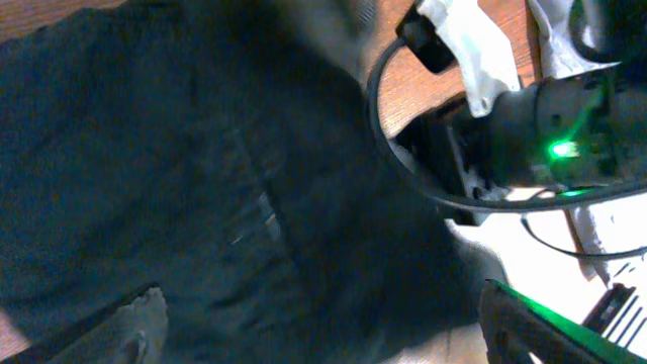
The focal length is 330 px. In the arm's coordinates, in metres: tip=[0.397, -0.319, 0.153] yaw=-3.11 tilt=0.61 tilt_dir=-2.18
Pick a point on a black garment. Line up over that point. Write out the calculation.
Black garment: at (196, 178)
Going straight down, the gripper lands at: (239, 231)
Error right in the picture ≈ -0.031 m
Error up in the picture ≈ 0.039 m
Picture right, in the arm's axes = (cos(yaw), sin(yaw)) = (cos(-3.11), sin(-3.11)) = (-1.000, -0.032)
Picture up, in the arm's axes = (-sin(yaw), cos(yaw)) = (0.032, -1.000)
Move = error right × picture right + error up × picture up = -0.031 × (-1.000, -0.032) + 0.039 × (0.032, -1.000) = (0.032, -0.038) m
Target = tip + move = (0.397, -0.319) + (0.032, -0.038) = (0.429, -0.357) m
Distance to move = √(0.032² + (-0.038)²) = 0.050 m
Lined up before moving (within 0.02 m)? 0.050 ≥ 0.02, so no
